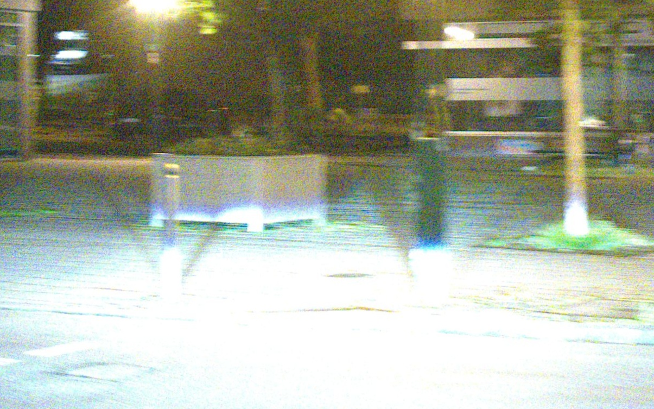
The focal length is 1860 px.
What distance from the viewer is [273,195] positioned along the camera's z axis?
1762 cm

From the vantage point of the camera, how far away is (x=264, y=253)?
15452 millimetres

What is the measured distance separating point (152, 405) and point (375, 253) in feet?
22.2

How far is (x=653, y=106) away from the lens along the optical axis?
1610 inches

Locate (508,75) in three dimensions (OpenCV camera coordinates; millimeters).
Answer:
(4153, -2908, 42364)

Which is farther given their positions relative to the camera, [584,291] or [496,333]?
[584,291]

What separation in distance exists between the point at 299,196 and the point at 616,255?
3.45 m

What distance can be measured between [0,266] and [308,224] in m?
5.13

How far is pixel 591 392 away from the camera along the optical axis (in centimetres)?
940

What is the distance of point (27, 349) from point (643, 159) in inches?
918

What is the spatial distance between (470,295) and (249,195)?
5407 millimetres

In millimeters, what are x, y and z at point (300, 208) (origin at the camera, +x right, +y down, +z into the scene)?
(-253, 41, 18114)

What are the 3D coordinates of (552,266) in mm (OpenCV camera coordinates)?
(1803, 491, 14927)

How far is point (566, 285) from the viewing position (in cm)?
1348

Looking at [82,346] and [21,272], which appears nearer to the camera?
[82,346]

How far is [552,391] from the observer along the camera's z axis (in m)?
9.36

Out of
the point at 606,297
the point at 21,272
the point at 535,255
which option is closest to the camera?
the point at 606,297

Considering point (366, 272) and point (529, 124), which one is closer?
point (366, 272)

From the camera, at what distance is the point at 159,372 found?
9.81m

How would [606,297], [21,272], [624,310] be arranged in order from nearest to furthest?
[624,310] → [606,297] → [21,272]

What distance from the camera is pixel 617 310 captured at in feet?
39.2

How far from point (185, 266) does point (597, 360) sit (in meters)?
4.81

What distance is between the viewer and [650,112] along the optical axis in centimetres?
4101
